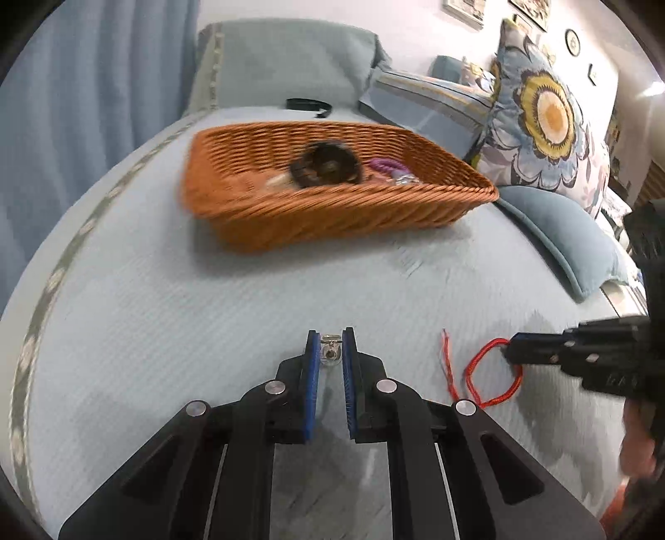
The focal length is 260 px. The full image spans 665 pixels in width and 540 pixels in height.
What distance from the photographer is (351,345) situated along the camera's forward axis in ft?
0.34

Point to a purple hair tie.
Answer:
(389,166)

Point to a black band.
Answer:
(308, 104)

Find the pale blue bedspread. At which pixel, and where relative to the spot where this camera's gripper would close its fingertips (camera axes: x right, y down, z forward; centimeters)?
(166, 332), offset (-10.0, 0.1, -0.1)

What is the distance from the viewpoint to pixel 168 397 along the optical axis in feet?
0.34

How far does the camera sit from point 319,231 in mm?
185

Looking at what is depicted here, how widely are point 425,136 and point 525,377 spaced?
602mm

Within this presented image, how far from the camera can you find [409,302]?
0.17 m

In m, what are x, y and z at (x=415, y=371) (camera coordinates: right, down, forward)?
(0.049, 0.057, 0.136)

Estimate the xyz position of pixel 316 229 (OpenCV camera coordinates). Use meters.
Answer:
(-0.011, -0.032, 0.182)

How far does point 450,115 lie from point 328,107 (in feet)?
1.86

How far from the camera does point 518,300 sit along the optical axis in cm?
19.4

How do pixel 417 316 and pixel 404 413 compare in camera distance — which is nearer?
pixel 404 413

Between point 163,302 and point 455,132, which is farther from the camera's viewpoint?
point 455,132

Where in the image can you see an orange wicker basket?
(333, 216)

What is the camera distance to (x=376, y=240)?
0.714ft

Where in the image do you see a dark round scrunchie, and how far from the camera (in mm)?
(324, 164), 218 mm

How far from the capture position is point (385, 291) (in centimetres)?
17.7

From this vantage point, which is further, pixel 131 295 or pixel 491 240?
pixel 491 240

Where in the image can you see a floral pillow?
(545, 116)

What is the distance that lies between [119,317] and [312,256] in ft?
0.50

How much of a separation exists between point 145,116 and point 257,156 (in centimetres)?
64.5

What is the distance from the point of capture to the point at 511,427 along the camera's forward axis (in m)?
0.11
